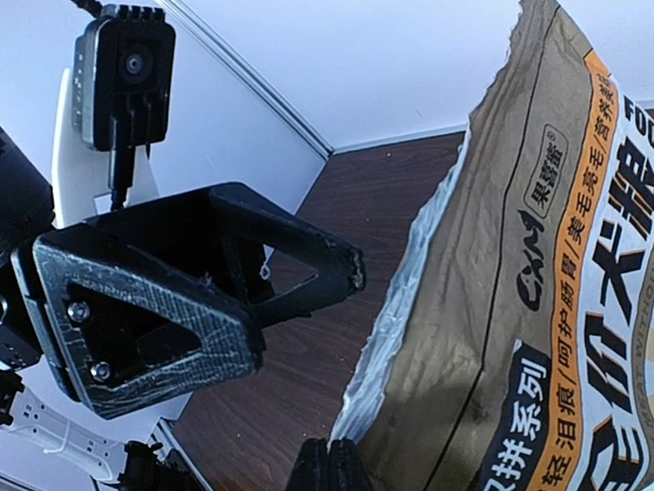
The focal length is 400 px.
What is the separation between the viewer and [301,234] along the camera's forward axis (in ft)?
0.465

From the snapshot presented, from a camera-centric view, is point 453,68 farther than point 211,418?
No

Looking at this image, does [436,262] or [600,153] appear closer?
[436,262]

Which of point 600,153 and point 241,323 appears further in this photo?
point 600,153

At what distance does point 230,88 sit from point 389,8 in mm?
428

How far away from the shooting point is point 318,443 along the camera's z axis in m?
0.087

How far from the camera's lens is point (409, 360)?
10.2 cm

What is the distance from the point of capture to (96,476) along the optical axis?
0.437 m

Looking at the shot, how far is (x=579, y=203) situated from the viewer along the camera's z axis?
14.0 centimetres

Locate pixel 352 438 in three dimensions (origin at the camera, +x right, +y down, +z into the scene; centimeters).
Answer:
(0.7, 5.0, 9.4)

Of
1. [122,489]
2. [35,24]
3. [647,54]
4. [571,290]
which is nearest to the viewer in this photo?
[571,290]

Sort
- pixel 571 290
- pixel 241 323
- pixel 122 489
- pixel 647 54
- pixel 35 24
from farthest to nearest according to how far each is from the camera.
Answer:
pixel 35 24 → pixel 122 489 → pixel 647 54 → pixel 571 290 → pixel 241 323

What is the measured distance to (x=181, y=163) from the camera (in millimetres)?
765

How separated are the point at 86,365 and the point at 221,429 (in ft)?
1.866

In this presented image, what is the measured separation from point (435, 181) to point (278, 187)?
0.412 m

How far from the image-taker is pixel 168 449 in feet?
2.189

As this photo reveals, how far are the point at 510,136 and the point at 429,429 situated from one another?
0.102 meters

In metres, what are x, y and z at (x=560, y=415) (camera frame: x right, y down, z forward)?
(0.080, 0.058, 0.112)

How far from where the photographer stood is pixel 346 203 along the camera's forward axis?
0.751 meters

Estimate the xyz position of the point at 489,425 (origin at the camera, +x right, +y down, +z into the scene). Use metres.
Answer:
(0.047, 0.052, 0.100)

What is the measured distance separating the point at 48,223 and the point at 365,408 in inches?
7.08

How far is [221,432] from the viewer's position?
600 mm

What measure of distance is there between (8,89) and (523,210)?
0.807 m
